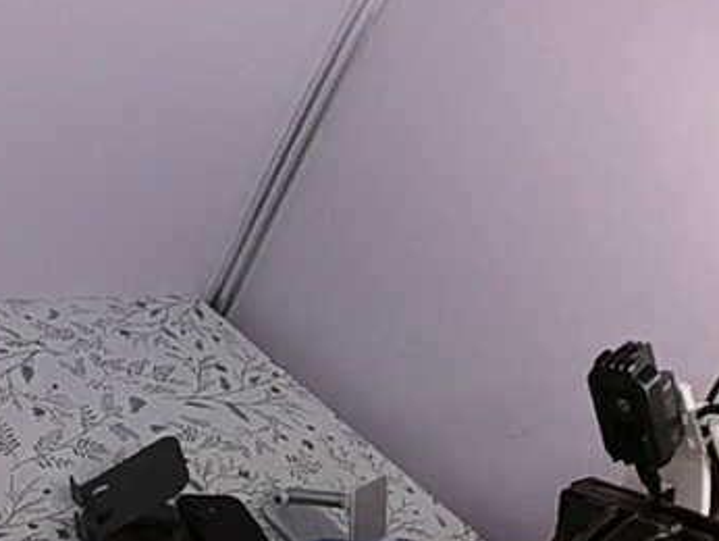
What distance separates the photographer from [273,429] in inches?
31.08

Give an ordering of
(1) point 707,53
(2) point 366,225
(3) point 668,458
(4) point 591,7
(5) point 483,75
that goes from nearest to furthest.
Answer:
(3) point 668,458 → (1) point 707,53 → (4) point 591,7 → (5) point 483,75 → (2) point 366,225

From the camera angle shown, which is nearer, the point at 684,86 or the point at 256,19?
the point at 684,86

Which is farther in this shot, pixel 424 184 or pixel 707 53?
pixel 424 184

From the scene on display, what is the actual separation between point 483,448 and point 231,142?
0.504m

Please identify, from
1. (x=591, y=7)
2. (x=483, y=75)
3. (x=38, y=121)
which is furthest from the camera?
(x=483, y=75)

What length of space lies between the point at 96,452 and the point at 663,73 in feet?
2.370

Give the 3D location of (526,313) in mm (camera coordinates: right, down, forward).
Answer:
(199, 49, 827)

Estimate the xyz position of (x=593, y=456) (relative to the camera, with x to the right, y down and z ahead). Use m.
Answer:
(0.275, 0.212, 0.778)

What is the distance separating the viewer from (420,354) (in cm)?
89.8

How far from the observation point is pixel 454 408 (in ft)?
2.859

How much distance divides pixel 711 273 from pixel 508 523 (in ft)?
1.262

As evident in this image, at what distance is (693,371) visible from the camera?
726 mm

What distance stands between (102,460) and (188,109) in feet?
1.412

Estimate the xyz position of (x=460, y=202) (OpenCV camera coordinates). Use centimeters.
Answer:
(12.6, -8.4, 87.6)

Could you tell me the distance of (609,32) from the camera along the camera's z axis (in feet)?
2.551

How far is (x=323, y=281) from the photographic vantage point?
0.975m

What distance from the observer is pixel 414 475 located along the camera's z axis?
89.4cm

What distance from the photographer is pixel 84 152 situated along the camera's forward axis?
0.727 m

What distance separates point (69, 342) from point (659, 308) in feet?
2.151

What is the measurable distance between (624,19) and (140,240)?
2.145 feet

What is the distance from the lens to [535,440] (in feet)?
2.675

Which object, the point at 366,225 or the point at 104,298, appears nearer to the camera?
the point at 104,298
